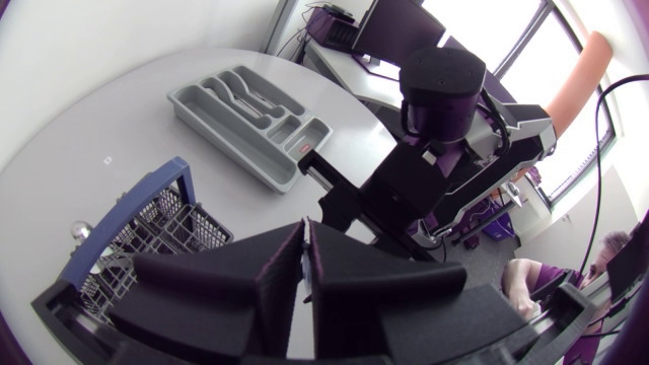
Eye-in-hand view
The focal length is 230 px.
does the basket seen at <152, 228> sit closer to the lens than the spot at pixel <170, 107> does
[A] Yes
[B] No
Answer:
[A] Yes
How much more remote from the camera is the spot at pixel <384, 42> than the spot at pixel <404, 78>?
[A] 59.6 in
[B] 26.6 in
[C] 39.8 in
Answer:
[C] 39.8 in
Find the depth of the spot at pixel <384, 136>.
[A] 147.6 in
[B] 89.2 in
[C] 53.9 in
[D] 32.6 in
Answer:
[D] 32.6 in
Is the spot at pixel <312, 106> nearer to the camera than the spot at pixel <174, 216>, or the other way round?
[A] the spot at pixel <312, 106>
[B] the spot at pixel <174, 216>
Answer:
[B] the spot at pixel <174, 216>
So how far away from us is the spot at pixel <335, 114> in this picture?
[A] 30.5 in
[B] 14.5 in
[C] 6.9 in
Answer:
[A] 30.5 in
